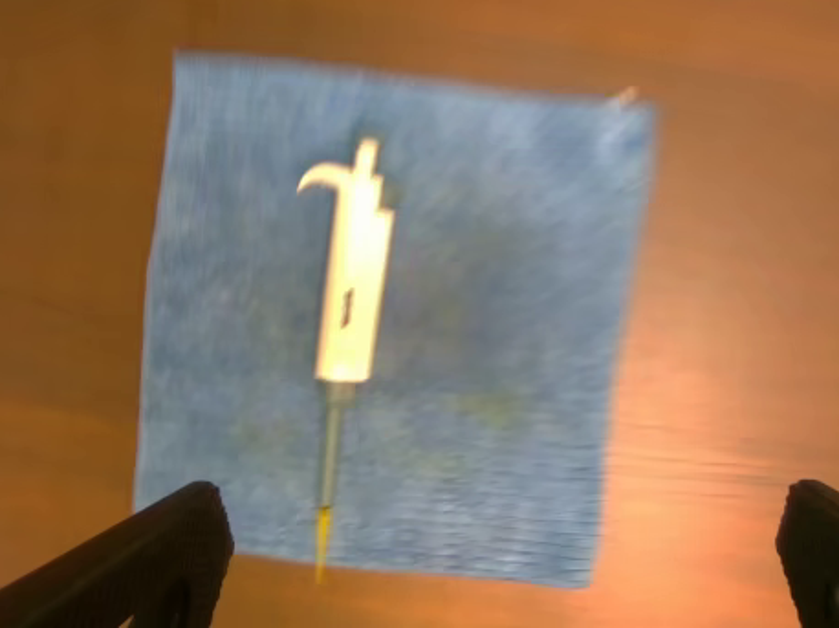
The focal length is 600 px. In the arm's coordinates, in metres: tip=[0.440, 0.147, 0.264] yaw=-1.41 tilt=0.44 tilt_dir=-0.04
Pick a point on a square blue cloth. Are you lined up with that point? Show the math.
Square blue cloth: pixel (502, 337)
Spot straight below the gripper: (476, 342)
Error right in the image ≈ 0.016 m
Error up in the image ≈ 0.004 m
Image right, in the arm's axes = (cos(yaw), sin(yaw)) = (cos(-1.41), sin(-1.41)) = (0.160, -0.987)
Image up, in the arm's axes = (-sin(yaw), cos(yaw)) = (0.987, 0.160)
Move = error right × image right + error up × image up = 0.016 × (0.160, -0.987) + 0.004 × (0.987, 0.160) = (0.007, -0.015) m
Goal = tip + move = (0.440, 0.147) + (0.007, -0.015) = (0.447, 0.132) m
Length of the move = √(0.007² + (-0.015)²) = 0.017 m
Lined up (within 0.02 m)? 0.017 < 0.02, so yes
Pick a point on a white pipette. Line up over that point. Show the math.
White pipette: pixel (352, 299)
Spot straight below the gripper: (476, 342)
Error right in the image ≈ -0.072 m
Error up in the image ≈ 0.027 m
Image right, in the arm's axes = (cos(yaw), sin(yaw)) = (cos(-1.41), sin(-1.41)) = (0.160, -0.987)
Image up, in the arm's axes = (-sin(yaw), cos(yaw)) = (0.987, 0.160)
Move = error right × image right + error up × image up = -0.072 × (0.160, -0.987) + 0.027 × (0.987, 0.160) = (0.015, 0.075) m
Goal = tip + move = (0.440, 0.147) + (0.015, 0.075) = (0.455, 0.222) m
Length of the move = √(0.015² + 0.075²) = 0.076 m
Lined up before the move (within 0.02 m)? 0.076 ≥ 0.02, so no
